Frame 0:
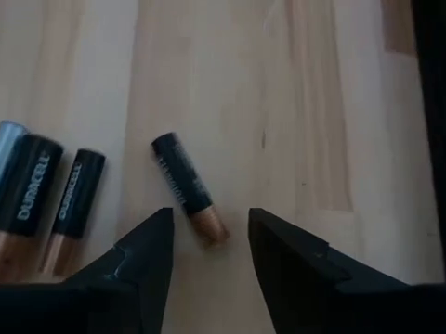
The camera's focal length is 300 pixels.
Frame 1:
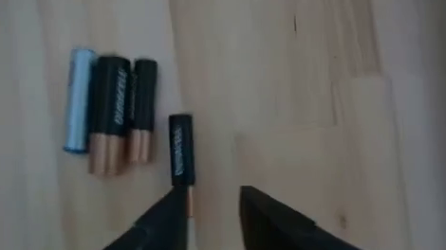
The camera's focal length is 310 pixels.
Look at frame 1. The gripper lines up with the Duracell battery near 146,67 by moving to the left.
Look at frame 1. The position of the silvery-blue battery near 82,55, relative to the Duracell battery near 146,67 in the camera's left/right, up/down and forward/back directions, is 2.6cm left, 0.5cm up and 0.1cm forward.
